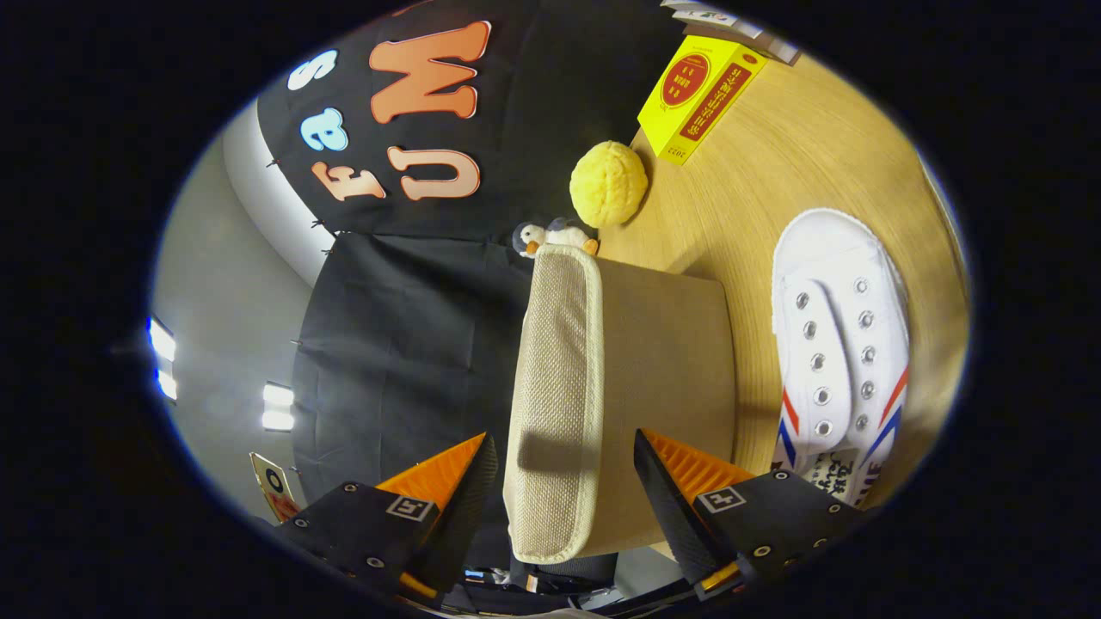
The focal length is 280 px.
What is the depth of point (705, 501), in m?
0.064
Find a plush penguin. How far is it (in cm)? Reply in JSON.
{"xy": [560, 233], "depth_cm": 64.1}
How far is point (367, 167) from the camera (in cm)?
66.2
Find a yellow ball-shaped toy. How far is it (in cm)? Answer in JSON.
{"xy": [609, 181], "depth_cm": 38.0}
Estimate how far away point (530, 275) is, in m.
1.181
